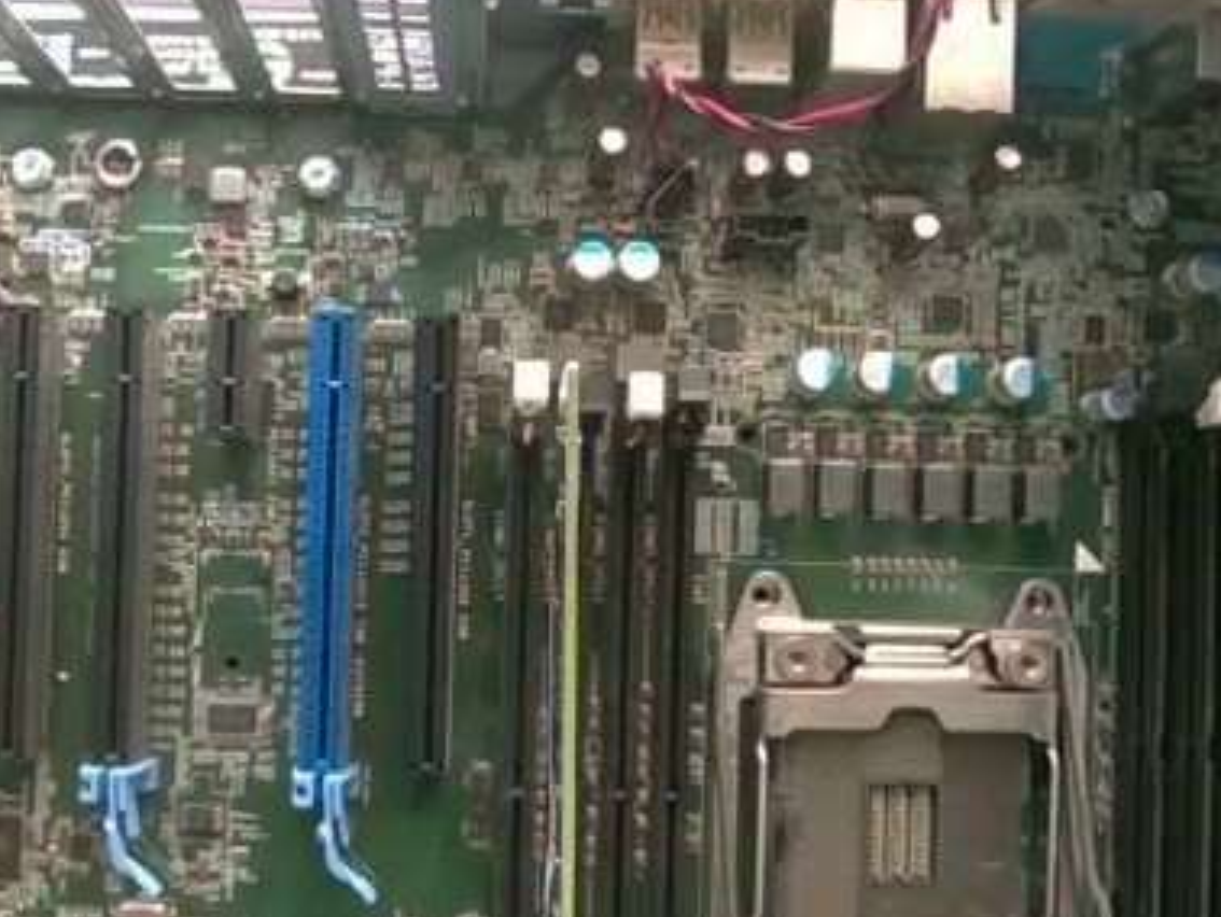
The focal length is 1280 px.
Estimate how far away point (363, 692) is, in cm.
25.8
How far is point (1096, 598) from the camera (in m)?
0.261
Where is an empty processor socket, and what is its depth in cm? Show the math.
Location: (899, 834)
Opposite edges: (708, 829), (1054, 833)
Span in the image = √((1054 - 708)² + (833 - 829)²) = 346 px
Physical span ≈ 7.1 cm
Depth = focal length × physical span / span in the image = 1280 × 7.1 / 346 = 26.3 cm
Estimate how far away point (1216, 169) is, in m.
0.265
